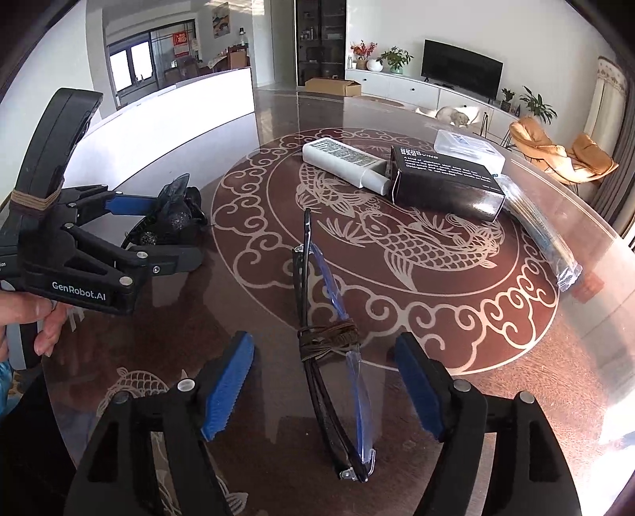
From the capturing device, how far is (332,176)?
22.7cm

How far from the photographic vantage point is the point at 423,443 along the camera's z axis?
90 mm

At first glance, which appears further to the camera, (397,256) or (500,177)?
(500,177)

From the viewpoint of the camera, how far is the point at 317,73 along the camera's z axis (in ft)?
8.35

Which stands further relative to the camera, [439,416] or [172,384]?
[172,384]

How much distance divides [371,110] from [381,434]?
20.32 inches

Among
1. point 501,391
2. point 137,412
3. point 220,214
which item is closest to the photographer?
point 137,412

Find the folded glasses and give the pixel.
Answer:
(330, 349)

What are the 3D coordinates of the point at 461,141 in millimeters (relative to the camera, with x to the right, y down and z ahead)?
(178, -166, 241)

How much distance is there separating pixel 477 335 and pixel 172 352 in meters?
0.18

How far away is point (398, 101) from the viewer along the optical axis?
2214mm

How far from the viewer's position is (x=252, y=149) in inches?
10.86

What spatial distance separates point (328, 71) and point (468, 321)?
357.8cm

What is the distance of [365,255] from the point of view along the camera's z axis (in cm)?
16.3

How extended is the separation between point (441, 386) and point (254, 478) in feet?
0.30

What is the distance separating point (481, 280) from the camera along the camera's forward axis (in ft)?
0.49

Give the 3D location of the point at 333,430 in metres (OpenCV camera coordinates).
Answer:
(0.006, 0.074, 0.097)

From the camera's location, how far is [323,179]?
0.22 metres
